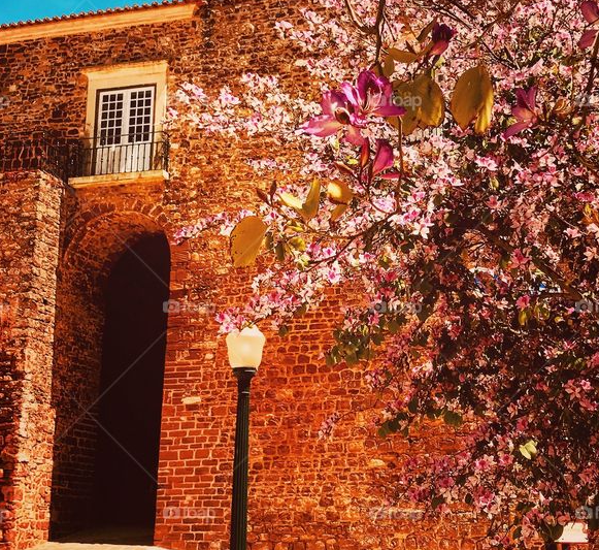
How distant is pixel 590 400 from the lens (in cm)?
456

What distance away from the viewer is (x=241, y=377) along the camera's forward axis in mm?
6065

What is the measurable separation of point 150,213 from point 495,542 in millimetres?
10375

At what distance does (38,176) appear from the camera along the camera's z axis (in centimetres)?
1404

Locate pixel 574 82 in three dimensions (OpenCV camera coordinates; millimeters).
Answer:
(1647, -1156, 4882)

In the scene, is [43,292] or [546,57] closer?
[546,57]

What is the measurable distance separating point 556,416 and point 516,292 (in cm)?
79

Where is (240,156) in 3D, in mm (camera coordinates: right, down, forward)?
(-962, -1963, 13977)

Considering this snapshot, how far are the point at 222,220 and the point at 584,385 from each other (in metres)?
8.85

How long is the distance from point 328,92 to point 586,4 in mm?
968

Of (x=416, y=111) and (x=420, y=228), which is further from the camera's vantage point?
(x=420, y=228)

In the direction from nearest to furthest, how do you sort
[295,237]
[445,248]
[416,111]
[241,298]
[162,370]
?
[416,111] → [295,237] → [445,248] → [241,298] → [162,370]

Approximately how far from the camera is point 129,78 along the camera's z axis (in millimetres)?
15195

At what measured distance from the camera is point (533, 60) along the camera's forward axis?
5.04m

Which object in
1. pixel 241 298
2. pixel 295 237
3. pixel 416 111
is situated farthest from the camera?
pixel 241 298

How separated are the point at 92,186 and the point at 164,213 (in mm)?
1490

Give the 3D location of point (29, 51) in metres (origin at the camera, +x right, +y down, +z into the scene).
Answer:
(-5.02, -4.18, 16.08)

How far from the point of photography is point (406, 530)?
38.5ft

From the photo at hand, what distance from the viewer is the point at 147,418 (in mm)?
16376

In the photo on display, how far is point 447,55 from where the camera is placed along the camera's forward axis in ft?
17.0

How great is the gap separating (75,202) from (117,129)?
149 cm

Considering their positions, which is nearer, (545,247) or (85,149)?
(545,247)

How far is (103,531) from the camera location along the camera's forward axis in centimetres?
1440
